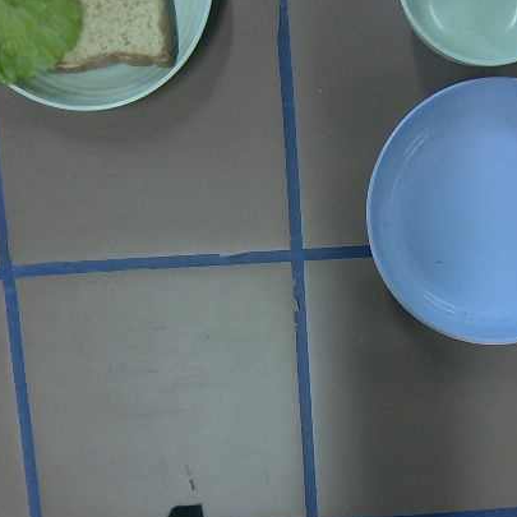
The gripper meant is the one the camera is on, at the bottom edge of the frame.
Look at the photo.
the blue plate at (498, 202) gripper-relative location: right by 119 mm; up by 103 mm; forward by 341 mm
